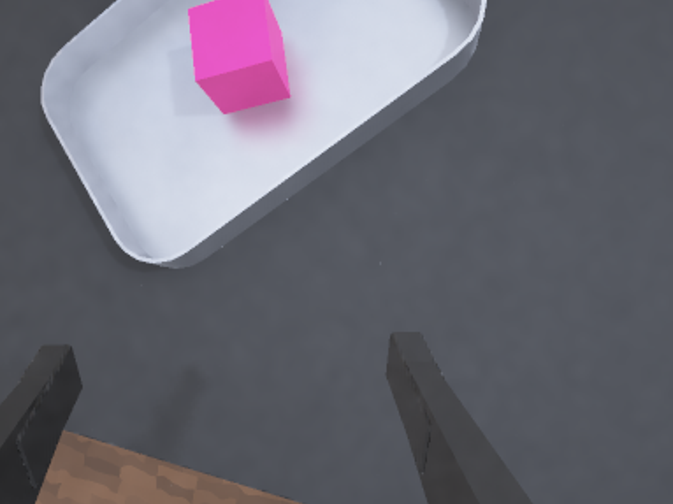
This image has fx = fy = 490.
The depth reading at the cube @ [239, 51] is thirty-one centimetres.
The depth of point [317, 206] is thirty-four centimetres.
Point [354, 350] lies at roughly thirty-two centimetres from the camera.
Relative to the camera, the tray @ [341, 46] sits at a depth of thirty-six centimetres.
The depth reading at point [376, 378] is thirty-two centimetres.
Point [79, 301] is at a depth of thirty-six centimetres.
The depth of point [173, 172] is thirty-six centimetres.
